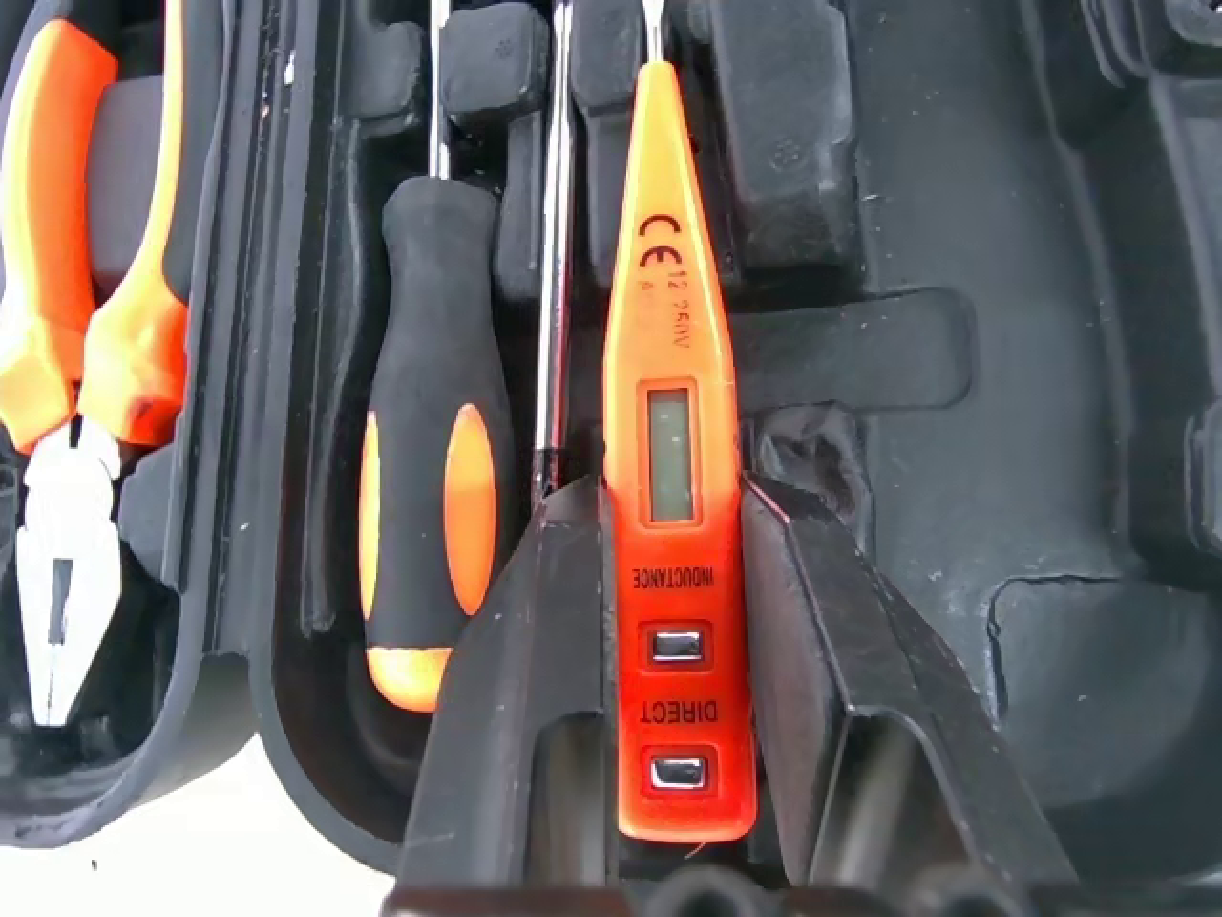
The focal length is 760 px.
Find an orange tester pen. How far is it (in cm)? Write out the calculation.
Location: (669, 440)
Endpoints: (606, 424), (737, 418)
Span in pixels = √((737 − 606)² + (424 − 418)²) = 131 px
True span ≈ 1.6 cm
Distance = focal length × true span ÷ span in pixels = 760 × 1.6 ÷ 131 = 9.3 cm
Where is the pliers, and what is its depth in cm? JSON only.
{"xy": [67, 554], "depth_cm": 12.3}
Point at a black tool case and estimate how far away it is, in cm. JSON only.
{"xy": [917, 251], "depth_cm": 11.5}
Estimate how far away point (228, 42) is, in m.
0.127
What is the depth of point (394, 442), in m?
0.111
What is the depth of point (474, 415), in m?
0.110
